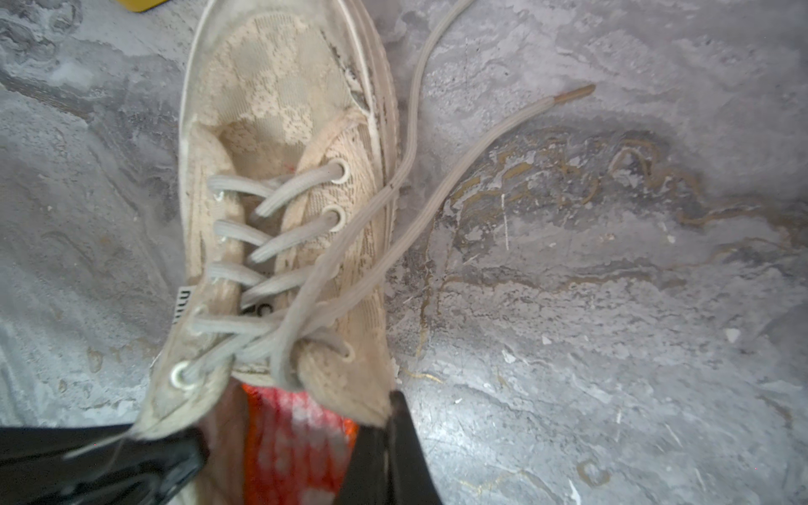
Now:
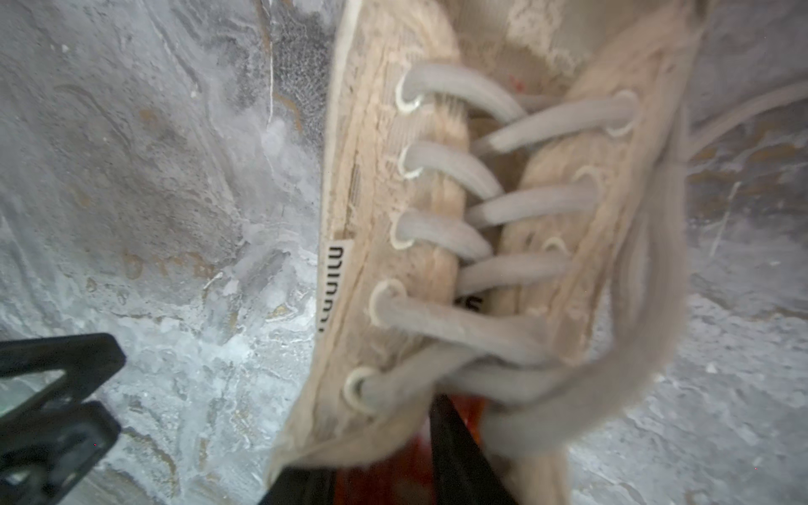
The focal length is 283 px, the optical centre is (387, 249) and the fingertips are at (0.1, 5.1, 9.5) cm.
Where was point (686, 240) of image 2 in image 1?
[484, 241]
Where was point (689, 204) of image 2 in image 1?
[477, 216]
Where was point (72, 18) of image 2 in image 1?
[55, 187]
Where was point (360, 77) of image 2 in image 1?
[193, 185]
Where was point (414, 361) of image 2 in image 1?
[213, 349]
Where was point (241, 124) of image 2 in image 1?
[168, 232]
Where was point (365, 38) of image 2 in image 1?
[192, 163]
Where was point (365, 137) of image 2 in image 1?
[203, 221]
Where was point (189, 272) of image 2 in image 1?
[138, 355]
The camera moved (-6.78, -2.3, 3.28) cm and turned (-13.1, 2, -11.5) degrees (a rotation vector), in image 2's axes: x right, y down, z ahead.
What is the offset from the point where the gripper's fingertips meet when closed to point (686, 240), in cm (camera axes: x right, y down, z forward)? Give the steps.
Same point in image 1: (484, 241)
Lens distortion: small
Without the rotation = (484, 241) rotated by (13.1, -2, 11.5) degrees = (482, 195)
Parallax in x = 482 - 686 = -204 px
Pixels from centre = 482 - 387 = 95 px
Depth = (focal length × move right - pixels from centre × move ahead) / parallax = (283 × (-6.78) - 95 × 3.28) / (-204) = (-1918.74 - 311.6) / (-204) = -2230.34 / (-204) = 10.9 cm
Right of the camera = (x - centre x) × depth / focal length = (686 - 387) × 10.9 / 283 = 11.5 cm
Down from the camera = (y - centre y) × depth / focal length = (240 - 249) × 10.9 / 283 = -0.3 cm
From the fingertips = (right, down, depth) - fingertips = (11.5, -0.3, 10.9) - (0.1, 5.1, 9.5) = (11.4, -5.4, 1.4) cm
Would closing now pinch that exact spot? no
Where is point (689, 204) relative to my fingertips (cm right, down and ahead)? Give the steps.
Same point in image 1: (477, 216)
Lens distortion: small
Without the rotation = (477, 216) rotated by (13.1, -2, 11.5) degrees = (482, 167)
Parallax in x = 482 - 689 = -207 px
Pixels from centre = 482 - 387 = 95 px
Depth = (focal length × move right - pixels from centre × move ahead) / parallax = (283 × (-6.78) - 95 × 3.28) / (-207) = (-1918.74 - 311.6) / (-207) = -2230.34 / (-207) = 10.8 cm
Right of the camera = (x - centre x) × depth / focal length = (689 - 387) × 10.8 / 283 = 11.5 cm
Down from the camera = (y - centre y) × depth / focal length = (204 - 249) × 10.8 / 283 = -1.7 cm
From the fingertips = (right, down, depth) - fingertips = (11.5, -1.7, 10.8) - (0.1, 5.1, 9.5) = (11.4, -6.8, 1.3) cm
Would closing now pinch that exact spot? no
